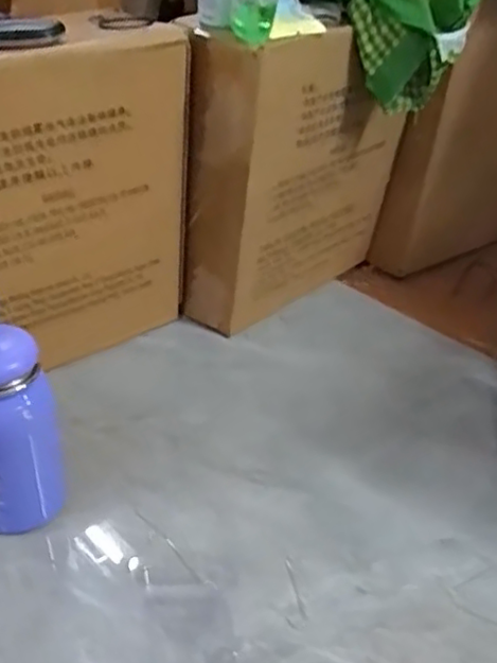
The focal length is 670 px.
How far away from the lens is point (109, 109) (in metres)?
0.605

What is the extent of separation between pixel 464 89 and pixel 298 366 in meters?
0.385

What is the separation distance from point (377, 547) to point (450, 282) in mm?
533

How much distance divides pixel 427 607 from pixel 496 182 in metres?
0.703

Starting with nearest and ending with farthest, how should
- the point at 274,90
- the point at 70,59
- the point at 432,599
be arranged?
the point at 432,599, the point at 70,59, the point at 274,90

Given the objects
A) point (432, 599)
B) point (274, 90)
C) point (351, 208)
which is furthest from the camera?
point (351, 208)

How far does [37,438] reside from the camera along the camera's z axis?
0.456 m

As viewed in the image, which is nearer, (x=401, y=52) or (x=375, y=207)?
(x=401, y=52)

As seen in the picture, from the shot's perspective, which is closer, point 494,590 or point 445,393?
point 494,590

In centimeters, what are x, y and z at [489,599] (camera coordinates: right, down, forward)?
(17.9, 20.3, 49.3)

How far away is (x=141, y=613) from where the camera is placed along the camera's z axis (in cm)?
43.4

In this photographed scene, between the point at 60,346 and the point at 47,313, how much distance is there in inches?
1.61

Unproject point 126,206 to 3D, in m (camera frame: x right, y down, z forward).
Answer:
(-0.118, -0.110, 0.661)

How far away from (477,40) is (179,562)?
666 mm

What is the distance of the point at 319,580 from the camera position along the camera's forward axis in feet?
1.591

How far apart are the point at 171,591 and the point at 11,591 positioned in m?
0.116

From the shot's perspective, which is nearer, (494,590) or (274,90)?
(494,590)

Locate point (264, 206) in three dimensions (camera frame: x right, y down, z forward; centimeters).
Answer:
(1.2, -11.4, 71.2)

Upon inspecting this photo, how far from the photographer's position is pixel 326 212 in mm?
819

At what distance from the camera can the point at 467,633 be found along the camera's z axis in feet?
1.524

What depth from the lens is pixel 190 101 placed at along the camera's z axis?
0.667 m

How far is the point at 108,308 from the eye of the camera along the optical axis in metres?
0.694

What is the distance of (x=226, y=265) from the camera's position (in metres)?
0.738
